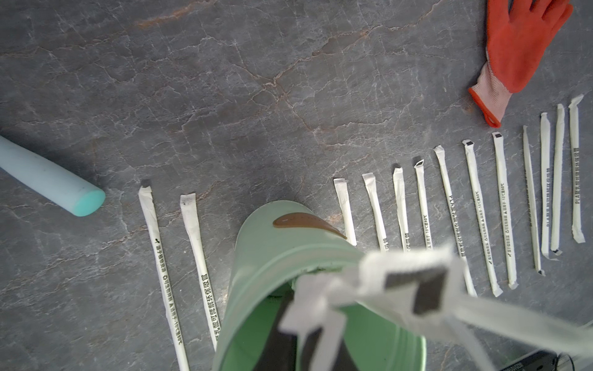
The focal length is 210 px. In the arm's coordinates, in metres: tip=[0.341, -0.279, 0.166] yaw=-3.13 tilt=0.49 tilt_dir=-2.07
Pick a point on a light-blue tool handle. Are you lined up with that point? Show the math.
Light-blue tool handle: at (85, 200)
Going straight down, the gripper lands at: (266, 223)
Offset right in the image ~ -0.152 m
Offset up in the image ~ 0.034 m
Image right, in the arm's axes = (cos(yaw), sin(yaw)) = (cos(-3.13), sin(-3.13)) = (-1.000, -0.012)
Image up, in the arm's axes = (-sin(yaw), cos(yaw)) = (0.012, -1.000)
Move = offset right * image right + offset up * image up = -0.152 * (-1.000, -0.012) + 0.034 * (0.012, -1.000) = (0.152, -0.032) m
Target = tip + move = (0.341, -0.279) + (0.152, -0.032) = (0.493, -0.311) m
Length of the move = sqrt(0.152**2 + (-0.032)**2) = 0.155 m
Lined up (within 0.02 m)? 0.155 >= 0.02, so no
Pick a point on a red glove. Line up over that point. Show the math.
Red glove: at (522, 32)
Going straight down, the gripper lands at: (266, 223)
Offset right in the image ~ 0.352 m
Offset up in the image ~ 0.236 m
Image right, in the arm's axes = (cos(yaw), sin(yaw)) = (cos(-3.13), sin(-3.13)) = (-1.000, -0.012)
Image up, in the arm's axes = (-sin(yaw), cos(yaw)) = (0.012, -1.000)
Move = offset right * image right + offset up * image up = 0.352 * (-1.000, -0.012) + 0.236 * (0.012, -1.000) = (-0.349, -0.240) m
Target = tip + move = (0.341, -0.279) + (-0.349, -0.240) = (-0.008, -0.519) m
Length of the move = sqrt((-0.349)**2 + (-0.240)**2) = 0.424 m
Already lined up (within 0.02 m)? 0.424 >= 0.02, so no
